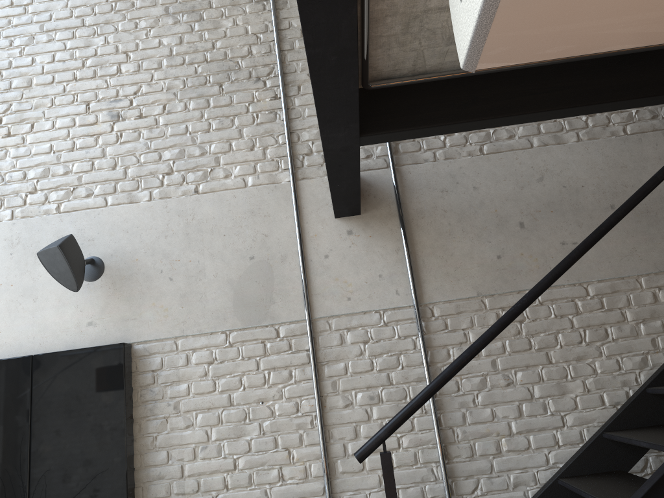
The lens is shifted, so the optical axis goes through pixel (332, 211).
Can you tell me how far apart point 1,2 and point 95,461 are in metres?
2.91

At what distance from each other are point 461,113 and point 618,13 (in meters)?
1.78

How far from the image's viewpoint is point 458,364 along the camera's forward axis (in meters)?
2.05

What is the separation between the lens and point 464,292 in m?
3.03

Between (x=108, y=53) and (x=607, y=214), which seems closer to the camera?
(x=607, y=214)

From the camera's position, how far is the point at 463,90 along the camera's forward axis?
2234 millimetres

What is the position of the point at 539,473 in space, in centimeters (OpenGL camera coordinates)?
(100, -127, -277)

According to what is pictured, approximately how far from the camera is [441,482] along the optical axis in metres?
2.79

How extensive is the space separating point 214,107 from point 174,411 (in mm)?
1721

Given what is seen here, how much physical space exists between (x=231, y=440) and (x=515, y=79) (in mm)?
2168

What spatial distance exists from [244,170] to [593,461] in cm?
227

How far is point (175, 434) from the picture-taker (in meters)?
2.91

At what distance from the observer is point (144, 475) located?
2.86 meters

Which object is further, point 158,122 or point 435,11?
point 158,122

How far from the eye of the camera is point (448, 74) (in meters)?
2.18

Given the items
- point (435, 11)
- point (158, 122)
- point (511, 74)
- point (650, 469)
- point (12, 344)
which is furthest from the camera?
point (158, 122)

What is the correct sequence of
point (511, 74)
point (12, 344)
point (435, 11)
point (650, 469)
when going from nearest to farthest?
point (435, 11) → point (511, 74) → point (650, 469) → point (12, 344)

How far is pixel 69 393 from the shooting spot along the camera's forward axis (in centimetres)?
290

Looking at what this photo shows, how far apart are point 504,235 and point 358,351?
39.5 inches

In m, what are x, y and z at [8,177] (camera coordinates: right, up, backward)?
(-1.90, 0.20, -3.36)

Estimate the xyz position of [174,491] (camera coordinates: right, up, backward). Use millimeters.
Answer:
(-777, -1381, -2835)

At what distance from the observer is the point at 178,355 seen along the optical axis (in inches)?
119

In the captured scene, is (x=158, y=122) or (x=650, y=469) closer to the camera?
(x=650, y=469)
